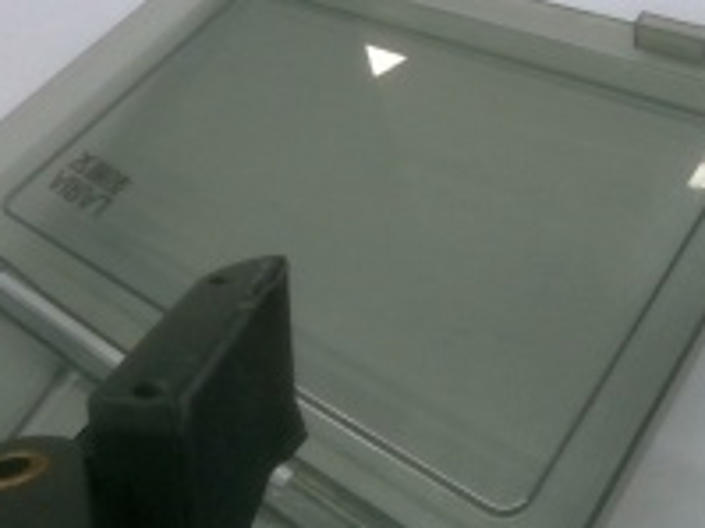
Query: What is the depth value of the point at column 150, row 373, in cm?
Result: 7.3 cm.
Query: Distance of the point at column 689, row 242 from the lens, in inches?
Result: 6.5 in.
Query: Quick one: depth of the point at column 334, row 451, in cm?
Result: 17.6 cm.
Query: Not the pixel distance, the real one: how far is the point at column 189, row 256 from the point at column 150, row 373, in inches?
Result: 5.9 in.
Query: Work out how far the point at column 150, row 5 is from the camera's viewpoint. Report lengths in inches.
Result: 11.2 in.
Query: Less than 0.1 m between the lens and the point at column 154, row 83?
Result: Nope.
